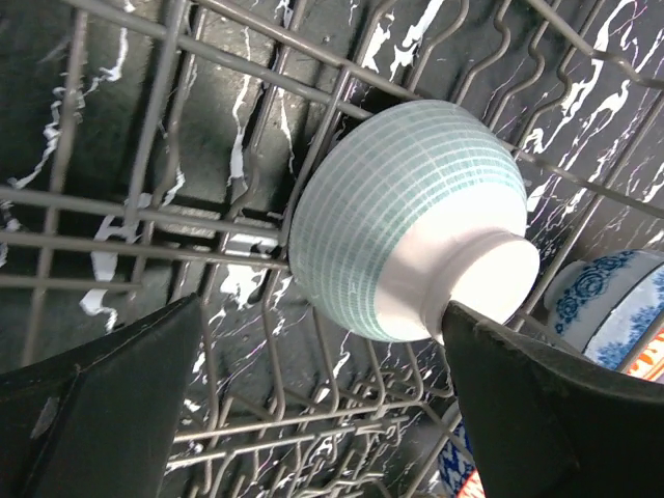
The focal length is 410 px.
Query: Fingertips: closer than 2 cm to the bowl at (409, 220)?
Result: No
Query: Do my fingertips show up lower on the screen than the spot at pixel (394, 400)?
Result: No
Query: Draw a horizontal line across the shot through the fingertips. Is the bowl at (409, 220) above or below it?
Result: Above
